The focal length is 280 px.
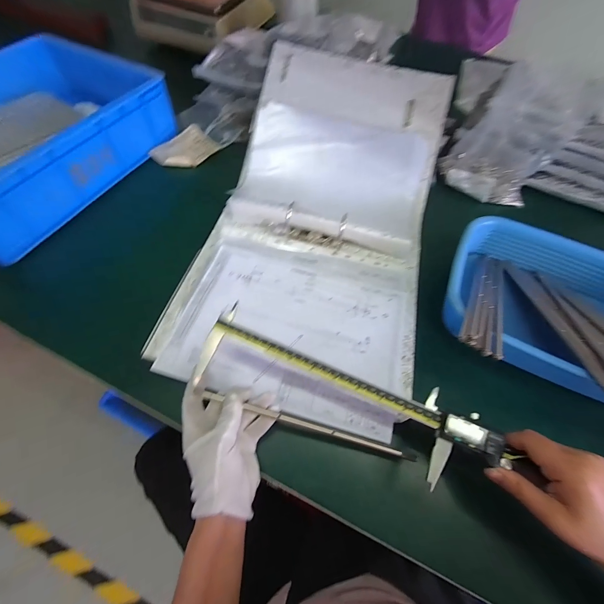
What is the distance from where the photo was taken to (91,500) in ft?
2.783

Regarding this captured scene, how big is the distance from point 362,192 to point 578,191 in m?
0.409

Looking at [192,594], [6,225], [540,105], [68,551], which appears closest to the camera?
[192,594]

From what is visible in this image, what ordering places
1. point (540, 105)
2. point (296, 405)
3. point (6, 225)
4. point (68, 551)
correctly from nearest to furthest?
point (296, 405), point (6, 225), point (540, 105), point (68, 551)

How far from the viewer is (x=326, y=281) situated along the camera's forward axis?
426mm

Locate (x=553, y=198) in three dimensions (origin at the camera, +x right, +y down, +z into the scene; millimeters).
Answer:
(499, -206, 562)

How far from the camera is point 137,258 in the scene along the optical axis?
24.29 inches

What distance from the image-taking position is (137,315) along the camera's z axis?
62.8cm

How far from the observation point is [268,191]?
52.2 cm

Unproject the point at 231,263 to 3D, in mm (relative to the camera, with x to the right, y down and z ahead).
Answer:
(-108, -59, 435)

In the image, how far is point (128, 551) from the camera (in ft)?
2.648

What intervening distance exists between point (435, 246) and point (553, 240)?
0.202 meters

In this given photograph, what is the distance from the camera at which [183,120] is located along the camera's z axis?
0.594 meters

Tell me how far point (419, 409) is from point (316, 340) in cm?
14.8

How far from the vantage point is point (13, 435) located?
87.2cm

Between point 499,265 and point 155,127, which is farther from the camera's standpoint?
point 155,127

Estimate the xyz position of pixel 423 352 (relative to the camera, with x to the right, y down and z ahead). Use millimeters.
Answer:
(210, 87, 489)

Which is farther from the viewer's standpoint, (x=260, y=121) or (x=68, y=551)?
(x=68, y=551)

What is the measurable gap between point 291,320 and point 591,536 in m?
0.342

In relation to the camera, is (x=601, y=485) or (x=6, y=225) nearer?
(x=601, y=485)

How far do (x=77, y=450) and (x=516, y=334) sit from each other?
1.202m

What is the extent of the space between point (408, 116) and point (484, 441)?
0.542 meters

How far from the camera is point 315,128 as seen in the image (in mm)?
519
